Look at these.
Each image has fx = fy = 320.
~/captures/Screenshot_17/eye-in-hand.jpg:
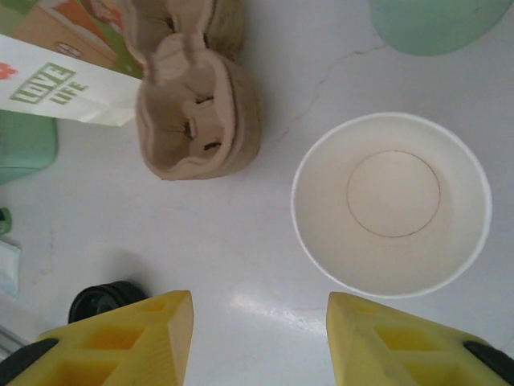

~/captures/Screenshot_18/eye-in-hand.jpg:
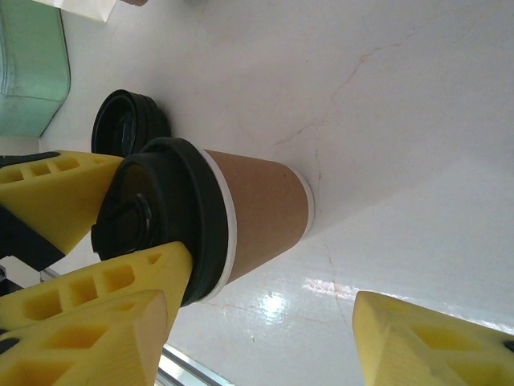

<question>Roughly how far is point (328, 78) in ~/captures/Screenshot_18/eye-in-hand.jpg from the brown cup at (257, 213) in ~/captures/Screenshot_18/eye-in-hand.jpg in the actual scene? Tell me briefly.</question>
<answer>Roughly 105 mm.</answer>
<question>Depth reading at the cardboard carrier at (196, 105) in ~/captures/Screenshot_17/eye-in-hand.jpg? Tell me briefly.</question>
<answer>The camera is 311 mm from the cardboard carrier at (196, 105) in ~/captures/Screenshot_17/eye-in-hand.jpg.</answer>
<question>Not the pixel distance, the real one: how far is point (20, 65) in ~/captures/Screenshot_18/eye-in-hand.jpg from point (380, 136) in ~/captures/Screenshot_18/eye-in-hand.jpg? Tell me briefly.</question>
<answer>approx 514 mm</answer>
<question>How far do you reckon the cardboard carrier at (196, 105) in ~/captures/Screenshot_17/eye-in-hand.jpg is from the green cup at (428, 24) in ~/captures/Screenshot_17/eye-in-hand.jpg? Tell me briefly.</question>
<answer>Looks like 203 mm.</answer>
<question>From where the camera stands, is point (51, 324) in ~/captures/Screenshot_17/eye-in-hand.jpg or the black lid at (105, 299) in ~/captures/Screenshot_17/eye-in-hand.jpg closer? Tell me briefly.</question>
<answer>Pretty sure it's the black lid at (105, 299) in ~/captures/Screenshot_17/eye-in-hand.jpg.</answer>
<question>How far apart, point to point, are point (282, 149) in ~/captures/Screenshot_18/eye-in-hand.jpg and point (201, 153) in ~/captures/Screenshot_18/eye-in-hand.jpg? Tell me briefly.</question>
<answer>93 mm or so.</answer>
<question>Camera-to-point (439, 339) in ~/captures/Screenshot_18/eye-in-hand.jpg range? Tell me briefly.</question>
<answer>Close to 72 mm.</answer>
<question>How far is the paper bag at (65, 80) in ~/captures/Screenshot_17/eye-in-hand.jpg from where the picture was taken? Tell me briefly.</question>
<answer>Roughly 292 mm.</answer>
